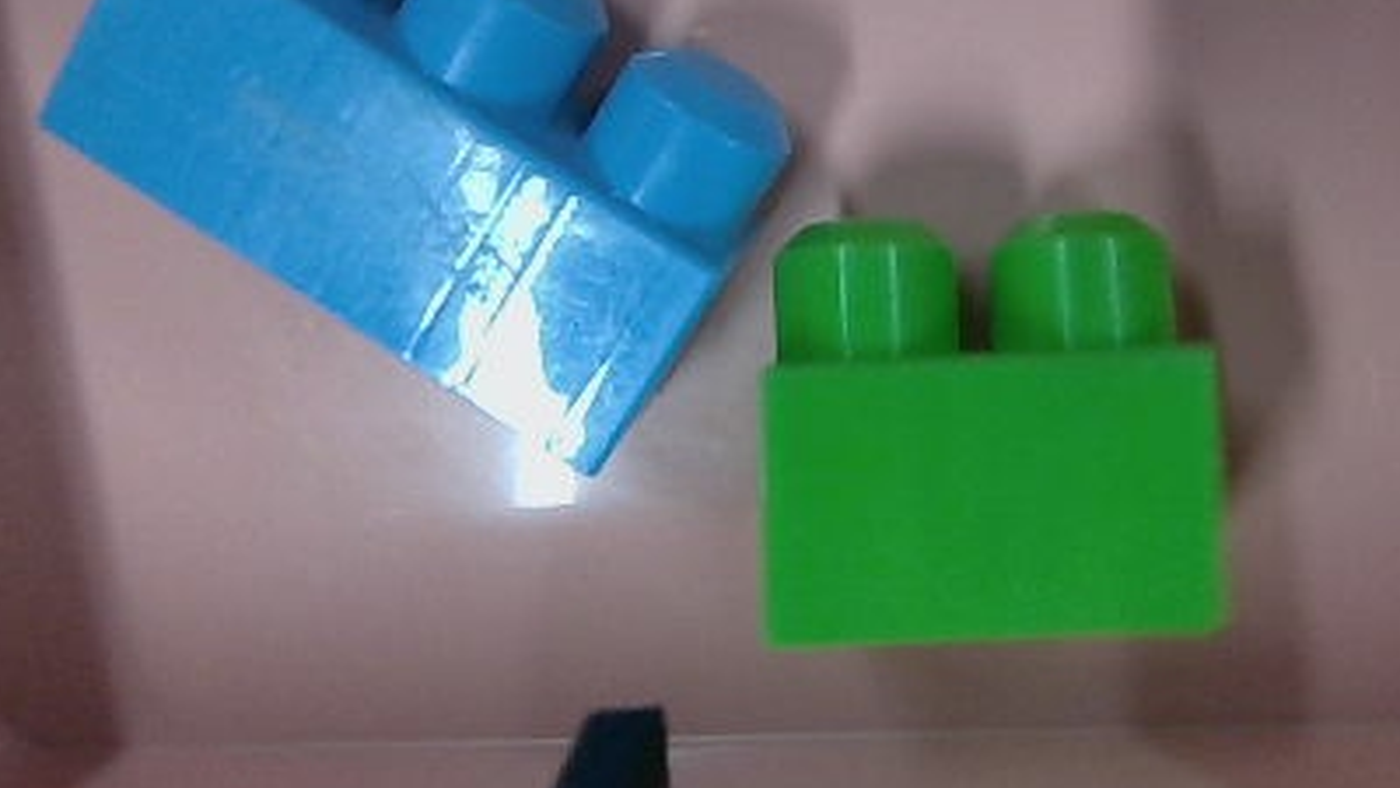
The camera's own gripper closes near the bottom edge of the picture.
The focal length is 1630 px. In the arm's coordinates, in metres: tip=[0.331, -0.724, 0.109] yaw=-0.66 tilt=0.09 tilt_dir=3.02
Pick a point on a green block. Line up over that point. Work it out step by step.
Green block: pixel (1020, 488)
Where the gripper would land: (1054, 531)
Gap right in the picture ≈ -0.005 m
Gap up in the picture ≈ 0.006 m
Picture right, in the arm's axes = (cos(yaw), sin(yaw)) = (cos(-0.66), sin(-0.66)) = (0.790, -0.613)
Picture up, in the arm's axes = (-sin(yaw), cos(yaw)) = (0.613, 0.790)
Move = gap right × picture right + gap up × picture up = -0.005 × (0.790, -0.613) + 0.006 × (0.613, 0.790) = (0.000, 0.008) m
Target = tip + move = (0.331, -0.724) + (0.000, 0.008) = (0.331, -0.716) m
Distance to move = √(0.000² + 0.008²) = 0.008 m
Lined up to begin with (within 0.02 m)? 0.008 < 0.02, so yes
